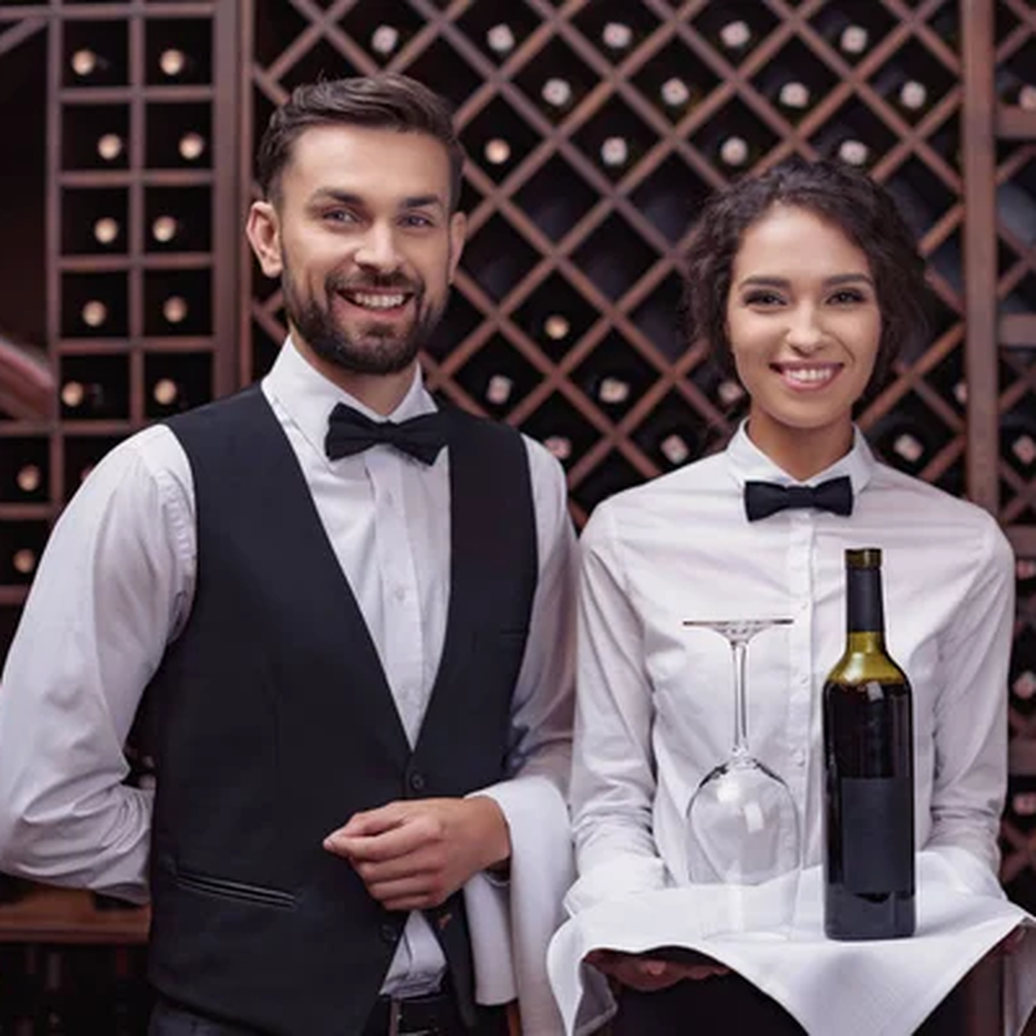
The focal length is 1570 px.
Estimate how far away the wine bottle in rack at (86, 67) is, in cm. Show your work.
Opposite edges: (68, 64), (109, 64)
Real size ≈ 6.5 cm
Size in the image = 109 - 68 = 41 px
Depth = focal length * real size / size in the image = 1570 * 6.5 / 41 = 248.9 cm
